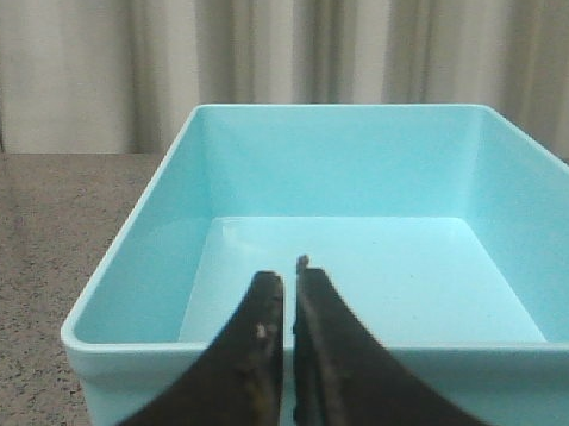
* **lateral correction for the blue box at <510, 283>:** right
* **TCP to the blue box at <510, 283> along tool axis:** 9.8in
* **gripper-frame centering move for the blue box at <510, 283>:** right by 6.1in, down by 5.4in
